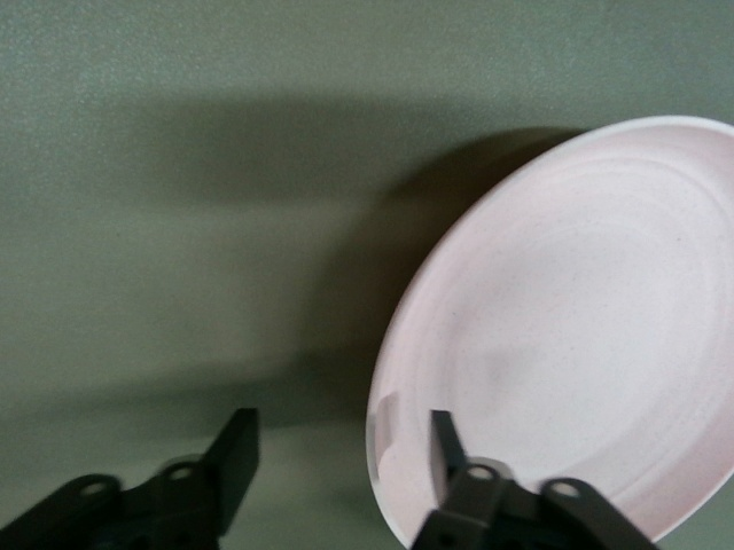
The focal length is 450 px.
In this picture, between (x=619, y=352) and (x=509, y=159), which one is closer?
(x=509, y=159)

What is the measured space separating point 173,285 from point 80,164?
0.044 m

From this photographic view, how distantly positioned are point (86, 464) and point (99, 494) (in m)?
0.068

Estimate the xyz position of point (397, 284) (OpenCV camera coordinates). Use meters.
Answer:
(0.010, 0.002, 0.166)

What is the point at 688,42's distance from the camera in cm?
16.3

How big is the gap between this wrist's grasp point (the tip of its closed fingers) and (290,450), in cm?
2.6

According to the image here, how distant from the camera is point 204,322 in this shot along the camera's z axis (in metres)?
0.151

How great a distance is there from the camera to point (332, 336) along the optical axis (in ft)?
0.543

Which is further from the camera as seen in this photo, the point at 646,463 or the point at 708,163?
the point at 646,463

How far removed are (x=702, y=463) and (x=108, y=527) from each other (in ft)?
0.817

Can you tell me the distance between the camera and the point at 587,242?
176mm

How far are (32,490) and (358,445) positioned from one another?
0.118m

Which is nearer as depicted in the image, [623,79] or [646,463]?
[623,79]

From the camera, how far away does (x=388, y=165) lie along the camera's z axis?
0.150 metres

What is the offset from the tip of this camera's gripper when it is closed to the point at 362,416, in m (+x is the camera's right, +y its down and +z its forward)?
(0.007, -0.006, 0.017)

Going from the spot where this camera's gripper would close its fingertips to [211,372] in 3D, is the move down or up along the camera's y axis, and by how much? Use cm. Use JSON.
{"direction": "up", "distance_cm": 2.9}

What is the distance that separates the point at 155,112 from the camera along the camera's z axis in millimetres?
128

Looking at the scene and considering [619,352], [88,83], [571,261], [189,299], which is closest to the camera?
[88,83]

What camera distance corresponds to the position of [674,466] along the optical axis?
0.216 m

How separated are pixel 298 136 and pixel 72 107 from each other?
6.3cm

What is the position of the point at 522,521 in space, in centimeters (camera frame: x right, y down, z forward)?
(3.5, 5.6, 10.2)

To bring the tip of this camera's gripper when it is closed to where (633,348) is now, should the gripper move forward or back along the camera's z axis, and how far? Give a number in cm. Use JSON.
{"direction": "forward", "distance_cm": 3.5}

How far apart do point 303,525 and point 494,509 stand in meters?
0.122

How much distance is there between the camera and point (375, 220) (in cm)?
15.5

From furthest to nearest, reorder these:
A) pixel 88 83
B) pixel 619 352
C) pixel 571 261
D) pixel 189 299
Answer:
pixel 619 352
pixel 571 261
pixel 189 299
pixel 88 83

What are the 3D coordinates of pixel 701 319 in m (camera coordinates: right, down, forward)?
(0.152, 0.018, 0.203)

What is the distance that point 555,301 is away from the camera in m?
0.181
